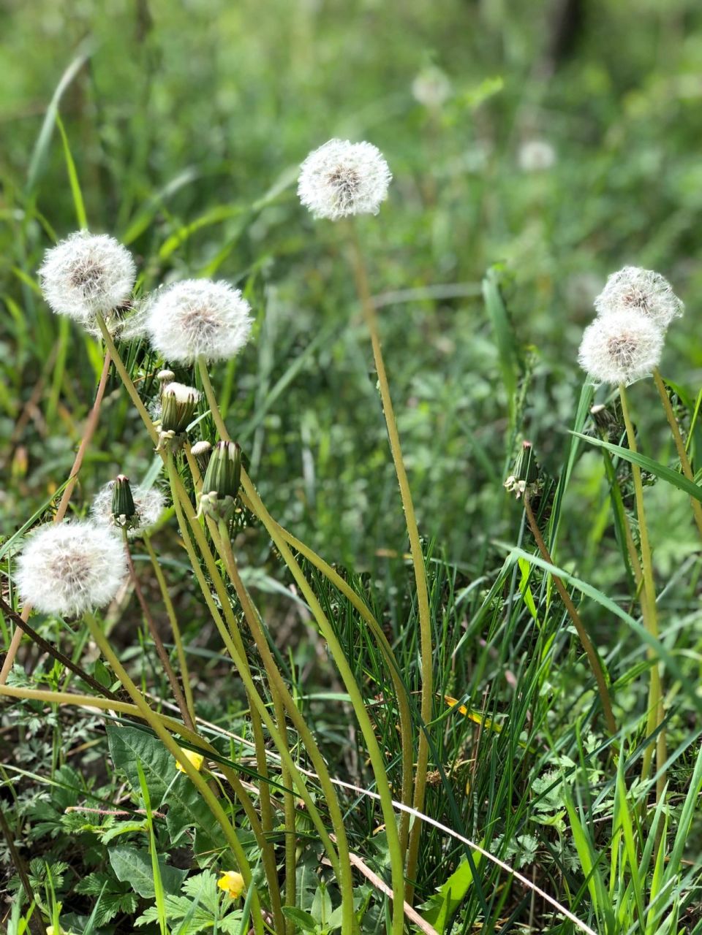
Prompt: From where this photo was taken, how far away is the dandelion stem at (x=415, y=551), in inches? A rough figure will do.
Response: 22 in

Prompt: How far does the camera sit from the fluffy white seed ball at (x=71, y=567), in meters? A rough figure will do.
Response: 0.51 m

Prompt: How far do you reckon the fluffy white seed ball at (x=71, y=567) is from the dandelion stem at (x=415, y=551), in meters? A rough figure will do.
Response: 0.13 m

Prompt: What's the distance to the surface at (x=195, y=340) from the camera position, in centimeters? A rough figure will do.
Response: 53 cm

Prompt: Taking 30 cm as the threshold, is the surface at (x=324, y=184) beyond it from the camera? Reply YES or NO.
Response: YES

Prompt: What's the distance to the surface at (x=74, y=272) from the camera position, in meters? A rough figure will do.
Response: 0.55 m

